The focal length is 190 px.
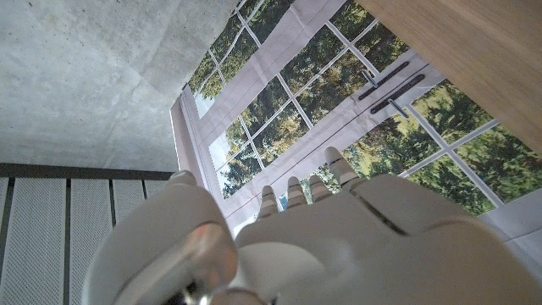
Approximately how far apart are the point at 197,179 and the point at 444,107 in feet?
2.621

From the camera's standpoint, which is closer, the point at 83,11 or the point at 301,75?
the point at 301,75

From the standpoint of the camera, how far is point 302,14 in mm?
617

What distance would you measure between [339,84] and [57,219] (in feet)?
4.834

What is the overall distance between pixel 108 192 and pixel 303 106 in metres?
1.370

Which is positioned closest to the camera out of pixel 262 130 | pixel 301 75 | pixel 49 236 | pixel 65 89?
pixel 301 75

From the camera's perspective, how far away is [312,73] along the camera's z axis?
56.9cm

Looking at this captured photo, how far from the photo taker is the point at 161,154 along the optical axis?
4.692 ft

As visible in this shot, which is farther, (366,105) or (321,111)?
(321,111)

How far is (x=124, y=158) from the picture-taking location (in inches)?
51.27

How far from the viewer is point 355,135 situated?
0.474 meters

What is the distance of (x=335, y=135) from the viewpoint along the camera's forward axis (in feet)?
1.637

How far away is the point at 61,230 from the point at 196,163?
2.775ft

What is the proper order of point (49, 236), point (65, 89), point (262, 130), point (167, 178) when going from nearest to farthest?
point (262, 130)
point (65, 89)
point (49, 236)
point (167, 178)

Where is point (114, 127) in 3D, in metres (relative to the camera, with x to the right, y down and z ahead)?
(-0.878, -0.158, 1.091)

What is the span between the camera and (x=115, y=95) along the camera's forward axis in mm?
957

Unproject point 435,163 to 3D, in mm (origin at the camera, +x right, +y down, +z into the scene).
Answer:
(347, 13, 387)

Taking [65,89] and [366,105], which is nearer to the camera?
[366,105]

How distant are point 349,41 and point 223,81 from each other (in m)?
0.496

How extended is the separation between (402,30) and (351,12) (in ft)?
0.561

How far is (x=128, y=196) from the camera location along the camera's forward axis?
1.307 metres

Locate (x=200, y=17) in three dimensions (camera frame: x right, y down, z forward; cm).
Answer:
(-29.9, -58.0, 85.1)

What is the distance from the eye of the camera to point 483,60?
0.944 feet
